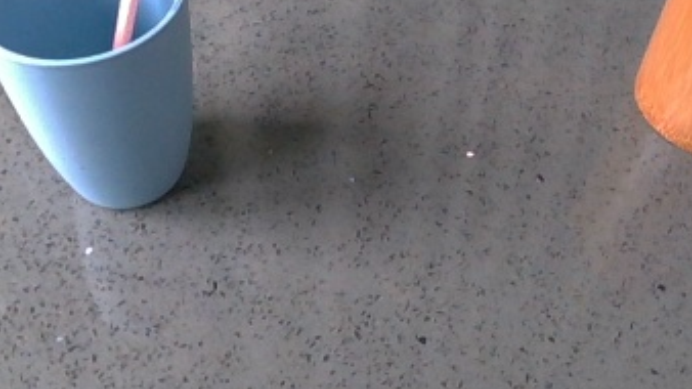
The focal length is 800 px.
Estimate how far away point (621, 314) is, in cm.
33.7
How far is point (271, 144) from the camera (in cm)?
39.3
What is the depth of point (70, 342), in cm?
32.3
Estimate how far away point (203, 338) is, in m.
0.325
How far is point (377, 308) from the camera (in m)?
0.334
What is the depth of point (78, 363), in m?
0.318
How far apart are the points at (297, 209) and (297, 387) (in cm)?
8.4
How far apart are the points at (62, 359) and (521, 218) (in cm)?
20.7
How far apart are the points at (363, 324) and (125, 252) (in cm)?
10.8
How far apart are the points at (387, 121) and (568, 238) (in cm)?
10.4
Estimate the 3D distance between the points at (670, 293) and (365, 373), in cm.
13.7
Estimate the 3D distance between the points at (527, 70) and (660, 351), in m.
0.163
